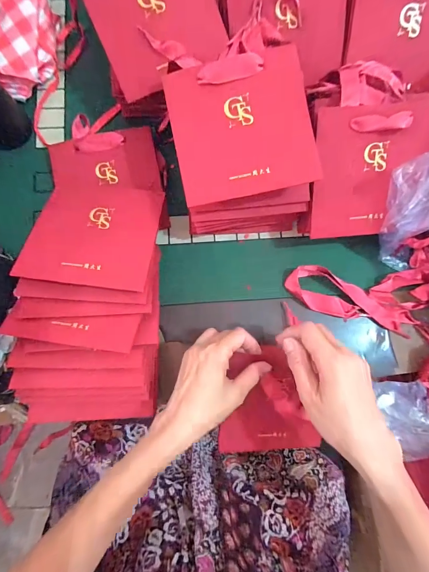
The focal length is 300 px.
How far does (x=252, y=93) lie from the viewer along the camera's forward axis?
30.2 centimetres

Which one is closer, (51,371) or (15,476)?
(51,371)

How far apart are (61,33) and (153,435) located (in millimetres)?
563

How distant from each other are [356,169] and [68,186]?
0.356 m

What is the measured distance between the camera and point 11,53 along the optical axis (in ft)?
1.279

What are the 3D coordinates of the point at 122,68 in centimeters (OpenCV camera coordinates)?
(-10.7, -25.3, 34.5)

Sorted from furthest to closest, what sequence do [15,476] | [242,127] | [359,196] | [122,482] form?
1. [15,476]
2. [359,196]
3. [242,127]
4. [122,482]

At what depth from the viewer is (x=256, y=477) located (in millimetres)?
433

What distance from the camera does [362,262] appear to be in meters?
0.412

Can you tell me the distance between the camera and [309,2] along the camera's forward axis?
34.9 centimetres

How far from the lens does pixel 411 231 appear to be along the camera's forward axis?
0.354 m

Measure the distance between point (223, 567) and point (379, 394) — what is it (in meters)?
0.364

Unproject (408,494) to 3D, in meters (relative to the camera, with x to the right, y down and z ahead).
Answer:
(0.174, 0.187, 0.265)

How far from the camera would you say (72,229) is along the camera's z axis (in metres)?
0.341

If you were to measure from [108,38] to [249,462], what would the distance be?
58.1cm

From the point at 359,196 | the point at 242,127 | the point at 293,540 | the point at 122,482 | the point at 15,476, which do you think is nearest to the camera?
the point at 122,482

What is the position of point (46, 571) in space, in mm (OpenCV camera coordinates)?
(-146, 248, 257)

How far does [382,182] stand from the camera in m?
0.343

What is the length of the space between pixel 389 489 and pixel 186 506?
0.255 metres

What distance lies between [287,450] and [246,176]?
0.387 m

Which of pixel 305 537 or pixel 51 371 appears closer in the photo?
pixel 51 371

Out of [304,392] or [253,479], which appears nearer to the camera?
[304,392]

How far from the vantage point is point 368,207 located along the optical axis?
35.8 cm
